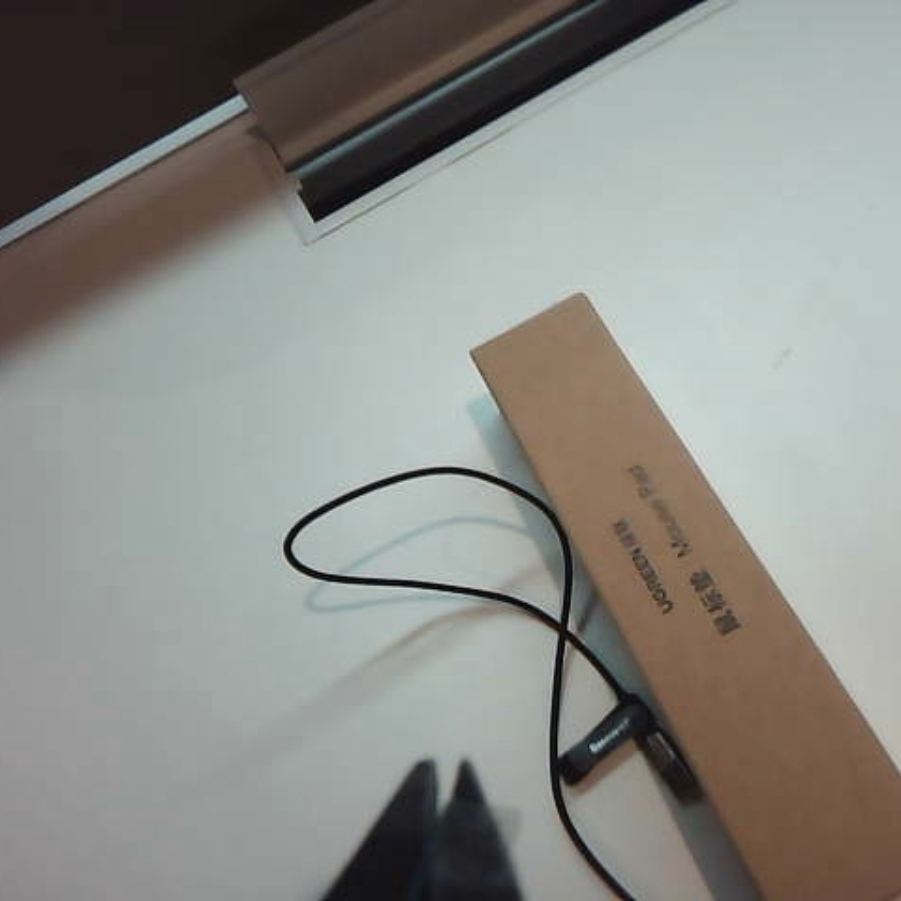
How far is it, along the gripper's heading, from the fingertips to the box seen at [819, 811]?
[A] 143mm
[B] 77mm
A
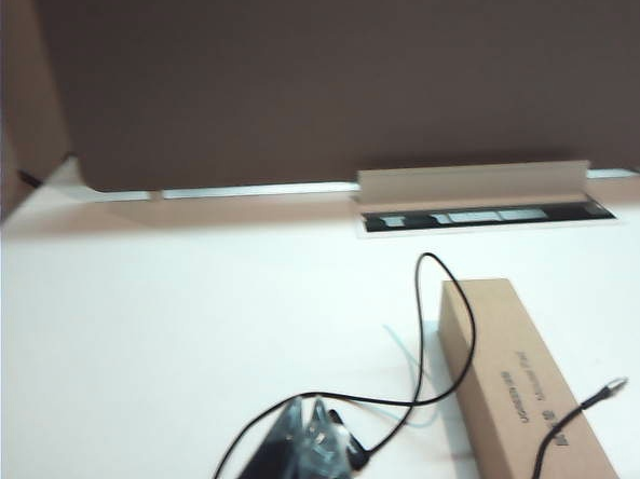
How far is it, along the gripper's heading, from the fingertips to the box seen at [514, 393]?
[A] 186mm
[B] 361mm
A
